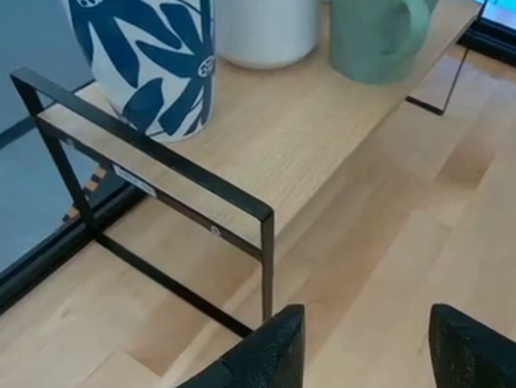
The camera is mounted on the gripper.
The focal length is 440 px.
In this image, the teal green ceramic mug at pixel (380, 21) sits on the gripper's right.
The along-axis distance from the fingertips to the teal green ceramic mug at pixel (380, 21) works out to twenty-five centimetres.
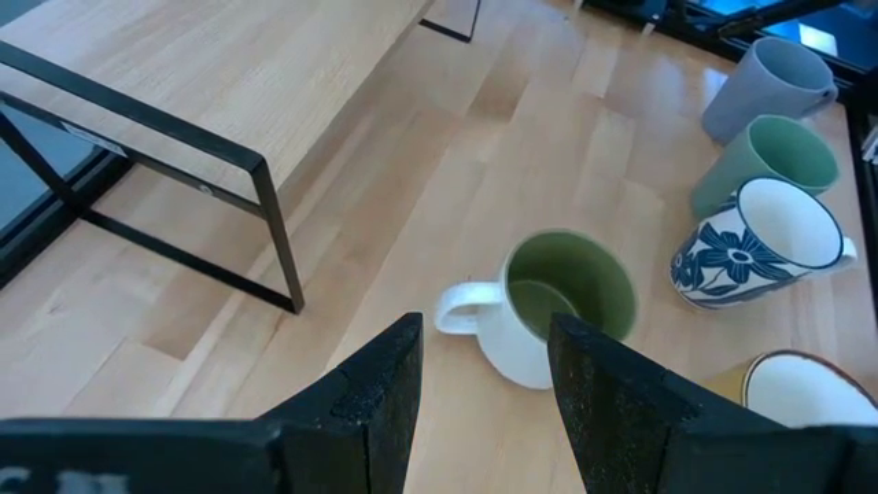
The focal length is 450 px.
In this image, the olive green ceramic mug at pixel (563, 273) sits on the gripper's right.
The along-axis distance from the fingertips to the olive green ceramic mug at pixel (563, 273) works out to twenty-four centimetres.
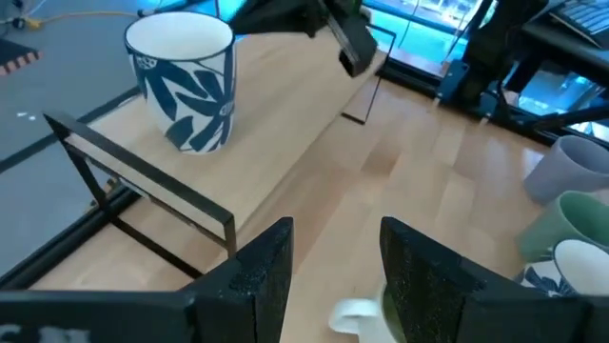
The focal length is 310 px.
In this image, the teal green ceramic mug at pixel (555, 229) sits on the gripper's right.
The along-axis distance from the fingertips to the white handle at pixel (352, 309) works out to fourteen centimetres.
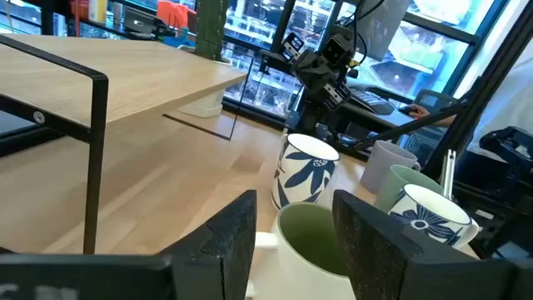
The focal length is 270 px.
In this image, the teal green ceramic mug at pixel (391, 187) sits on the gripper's right.
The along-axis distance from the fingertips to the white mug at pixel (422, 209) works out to eighteen centimetres.
